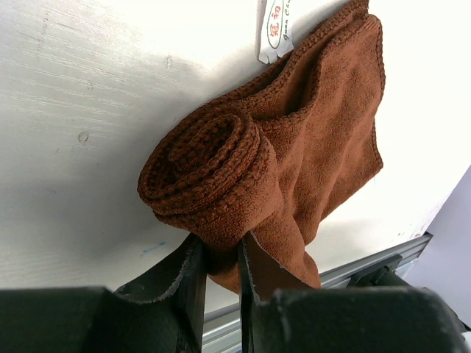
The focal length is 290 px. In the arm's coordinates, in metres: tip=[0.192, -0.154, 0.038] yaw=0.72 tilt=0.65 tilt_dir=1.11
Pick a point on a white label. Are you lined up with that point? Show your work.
White label: at (275, 38)
Where the gripper would land if it went straight down: (197, 197)
Error right in the picture: about 0.051 m
Error up in the picture: about 0.081 m
Picture right, in the arm's axes = (cos(yaw), sin(yaw)) = (cos(0.72), sin(0.72)) = (0.752, 0.659)
Picture up, in the arm's axes = (-sin(yaw), cos(yaw)) = (-0.659, 0.752)
Move = error right * picture right + error up * picture up = 0.051 * (0.752, 0.659) + 0.081 * (-0.659, 0.752) = (-0.015, 0.095) m
Target = tip + move = (0.192, -0.154) + (-0.015, 0.095) = (0.177, -0.059) m
Length of the move = sqrt((-0.015)^2 + 0.095^2) = 0.096 m
Lined up (within 0.02 m)? 0.096 >= 0.02, so no
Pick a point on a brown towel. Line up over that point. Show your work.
Brown towel: at (263, 159)
Where the gripper would land if it went straight down: (197, 197)
Error right in the picture: about 0.011 m
Error up in the picture: about 0.044 m
Picture right, in the arm's axes = (cos(yaw), sin(yaw)) = (cos(0.72), sin(0.72)) = (0.752, 0.659)
Picture up, in the arm's axes = (-sin(yaw), cos(yaw)) = (-0.659, 0.752)
Move = error right * picture right + error up * picture up = 0.011 * (0.752, 0.659) + 0.044 * (-0.659, 0.752) = (-0.021, 0.040) m
Target = tip + move = (0.192, -0.154) + (-0.021, 0.040) = (0.171, -0.114) m
Length of the move = sqrt((-0.021)^2 + 0.040^2) = 0.045 m
Lined up before the move (within 0.02 m)? 0.045 >= 0.02, so no
